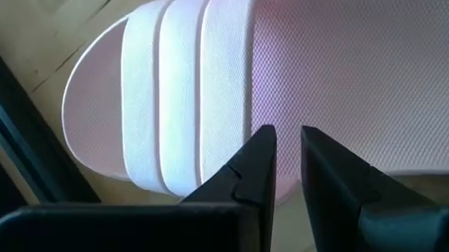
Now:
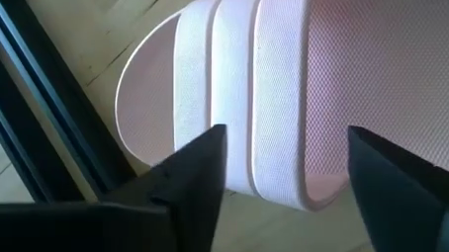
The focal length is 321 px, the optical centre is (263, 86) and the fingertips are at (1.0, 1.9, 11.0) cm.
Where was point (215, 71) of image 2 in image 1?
[162, 77]
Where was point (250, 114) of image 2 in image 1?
[198, 120]
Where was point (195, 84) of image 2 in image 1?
[143, 89]
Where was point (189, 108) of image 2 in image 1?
[137, 114]
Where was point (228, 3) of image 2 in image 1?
[176, 9]
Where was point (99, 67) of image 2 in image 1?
[46, 72]
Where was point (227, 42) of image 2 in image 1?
[175, 48]
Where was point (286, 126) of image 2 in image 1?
[232, 131]
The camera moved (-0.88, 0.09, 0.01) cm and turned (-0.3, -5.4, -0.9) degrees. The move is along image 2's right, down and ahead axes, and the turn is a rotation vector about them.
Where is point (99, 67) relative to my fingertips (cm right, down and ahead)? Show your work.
Same point in image 1: (46, 72)
Lens distortion: small, but there's too little parallax to triangulate reliably
Estimated depth: about 22.3 cm
Right of the camera = (x - centre x) * depth / focal length = (99 - 263) * 22.3 / 321 = -11.4 cm
Down from the camera = (y - centre y) * depth / focal length = (67 - 86) * 22.3 / 321 = -1.3 cm
From the fingertips = (right, down, depth) - fingertips = (-11.4, -1.3, 22.3) - (1.0, 1.9, 11.0) = (-12.4, -3.2, 11.3) cm
Between the fingers? no
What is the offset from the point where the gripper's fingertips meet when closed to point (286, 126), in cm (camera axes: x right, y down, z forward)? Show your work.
Same point in image 1: (232, 131)
Lens distortion: small
Corrected for the turn = (232, 131) rotated by (0.3, 5.4, 0.9) degrees = (262, 129)
Disparity in x = 262 - 286 = -24 px
Pixels from centre = 262 - 263 = -1 px
Depth = (focal length * move right - pixels from centre * move ahead) / disparity = (321 * (-0.88) - (-1) * 0.01) / (-24) = (-282.48 - (-0.01)) / (-24) = -282.47 / (-24) = 11.8 cm
Right of the camera = (x - centre x) * depth / focal length = (286 - 263) * 11.8 / 321 = 0.8 cm
Down from the camera = (y - centre y) * depth / focal length = (126 - 86) * 11.8 / 321 = 1.5 cm
From the fingertips = (right, down, depth) - fingertips = (0.8, 1.5, 11.8) - (1.0, 1.9, 11.0) = (-0.2, -0.4, 0.8) cm
Between the fingers? maybe
